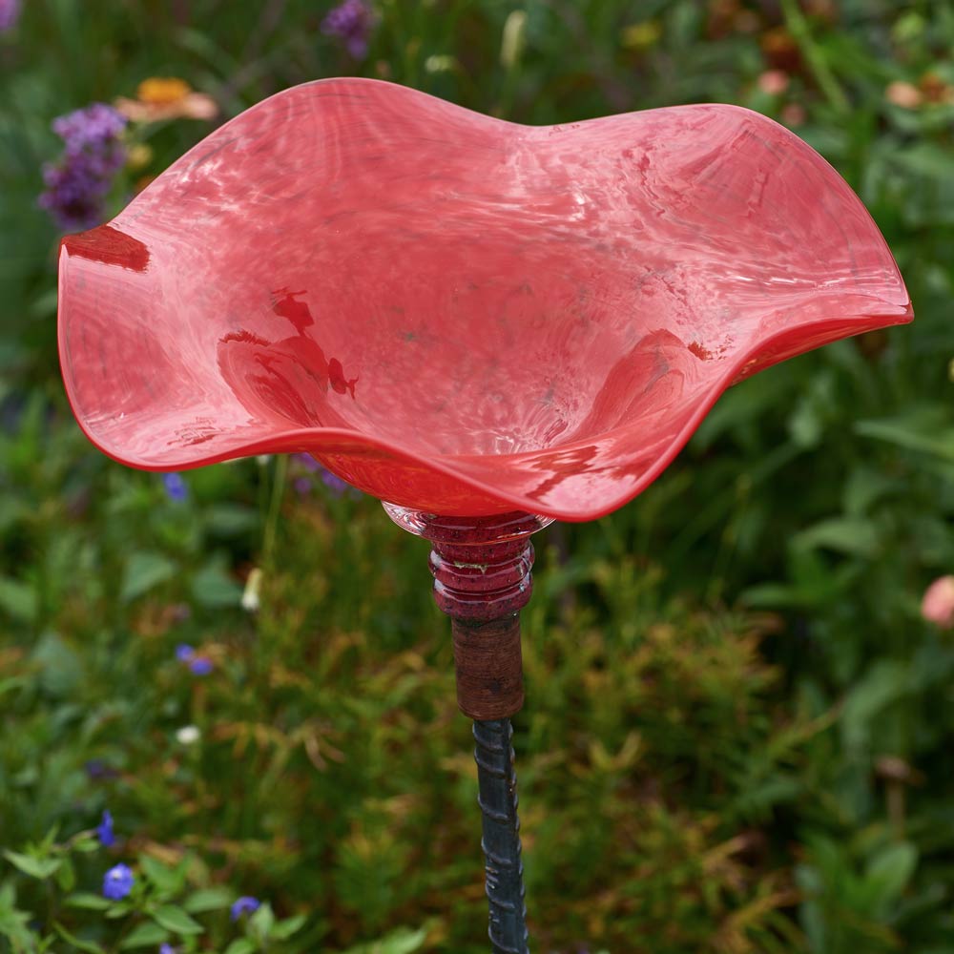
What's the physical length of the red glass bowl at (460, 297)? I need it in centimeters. 29.3 cm
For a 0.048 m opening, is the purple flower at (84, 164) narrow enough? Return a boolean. True
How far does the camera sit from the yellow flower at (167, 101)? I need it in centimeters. 108.3 cm
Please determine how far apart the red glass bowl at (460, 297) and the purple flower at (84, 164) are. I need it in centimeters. 39.6 cm
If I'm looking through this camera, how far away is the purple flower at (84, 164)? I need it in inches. 40.1 in
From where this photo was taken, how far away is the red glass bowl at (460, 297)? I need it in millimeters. 694 mm
